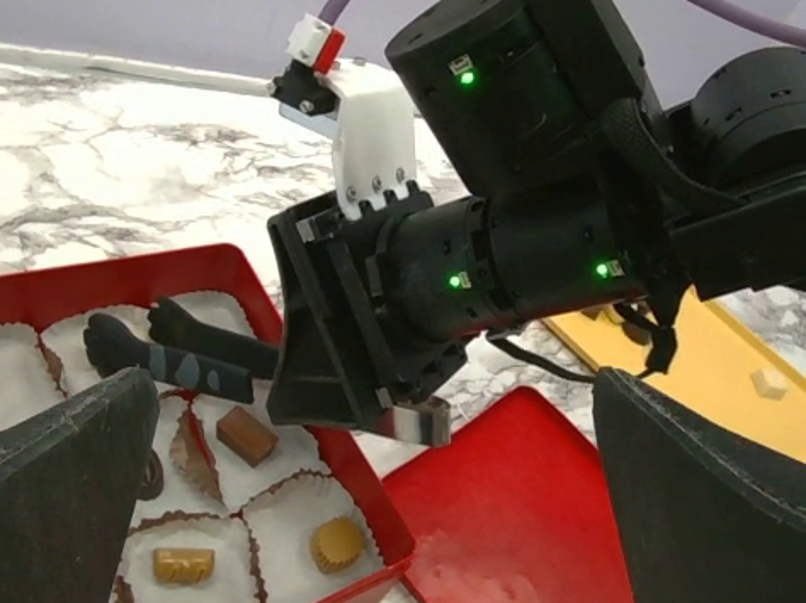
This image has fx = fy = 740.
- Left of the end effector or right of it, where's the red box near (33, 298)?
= left
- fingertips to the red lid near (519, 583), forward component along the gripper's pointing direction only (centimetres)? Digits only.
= 8
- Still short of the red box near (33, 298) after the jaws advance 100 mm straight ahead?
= Yes.
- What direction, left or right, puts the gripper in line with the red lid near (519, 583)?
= right
